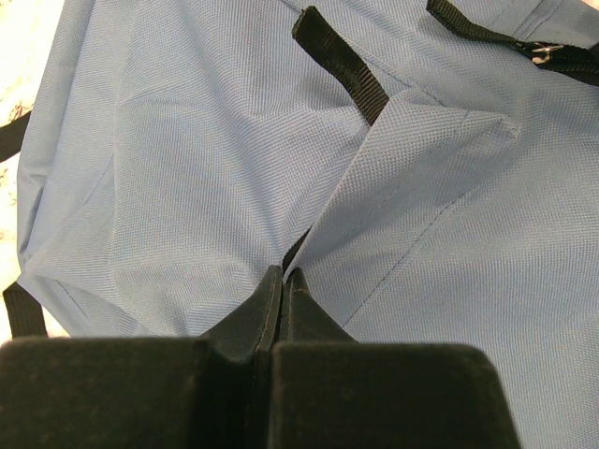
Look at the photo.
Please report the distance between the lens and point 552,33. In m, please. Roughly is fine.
0.15 m, roughly.
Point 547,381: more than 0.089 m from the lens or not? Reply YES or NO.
YES
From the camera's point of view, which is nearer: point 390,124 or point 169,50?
point 390,124
